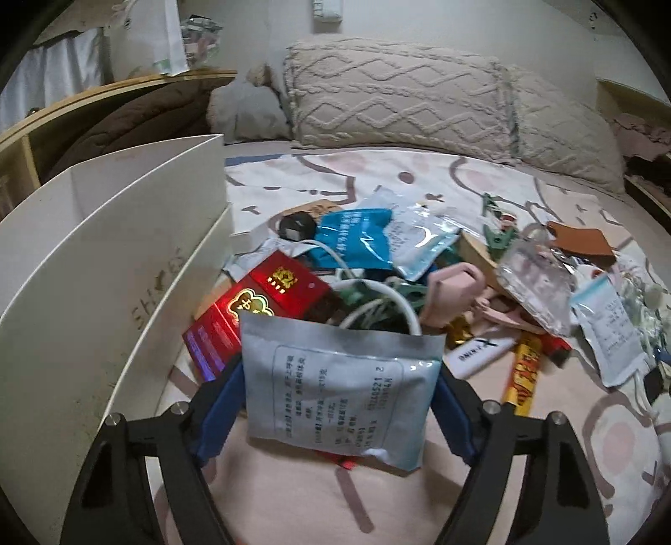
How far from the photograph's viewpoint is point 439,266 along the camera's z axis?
0.591ft

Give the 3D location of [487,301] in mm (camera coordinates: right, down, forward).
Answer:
(100, 9, 144)

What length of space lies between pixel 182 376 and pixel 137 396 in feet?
0.136

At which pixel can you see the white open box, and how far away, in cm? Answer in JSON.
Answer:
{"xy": [125, 234], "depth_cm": 9.5}

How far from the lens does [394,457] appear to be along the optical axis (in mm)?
95

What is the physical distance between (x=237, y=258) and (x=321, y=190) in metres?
0.195

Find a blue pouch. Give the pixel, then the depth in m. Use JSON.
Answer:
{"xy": [355, 238], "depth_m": 0.195}

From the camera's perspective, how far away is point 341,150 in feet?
2.018

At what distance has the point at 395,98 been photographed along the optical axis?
53.5cm

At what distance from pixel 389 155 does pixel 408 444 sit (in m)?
0.401

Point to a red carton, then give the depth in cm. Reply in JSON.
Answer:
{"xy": [268, 297], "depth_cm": 14.1}

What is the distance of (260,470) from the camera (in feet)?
0.336

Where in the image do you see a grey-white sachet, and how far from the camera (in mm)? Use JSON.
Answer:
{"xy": [339, 389], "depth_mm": 89}

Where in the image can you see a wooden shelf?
(105, 99)

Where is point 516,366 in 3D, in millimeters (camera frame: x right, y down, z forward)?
(118, 50, 129)

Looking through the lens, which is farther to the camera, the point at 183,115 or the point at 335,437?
the point at 183,115

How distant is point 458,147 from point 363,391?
2.436ft

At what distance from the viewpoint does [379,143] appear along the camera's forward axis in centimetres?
61.4

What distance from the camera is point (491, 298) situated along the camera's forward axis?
0.524 ft

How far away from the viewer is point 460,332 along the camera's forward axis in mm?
159

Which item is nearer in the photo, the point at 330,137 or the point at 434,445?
the point at 434,445

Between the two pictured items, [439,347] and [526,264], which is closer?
[439,347]
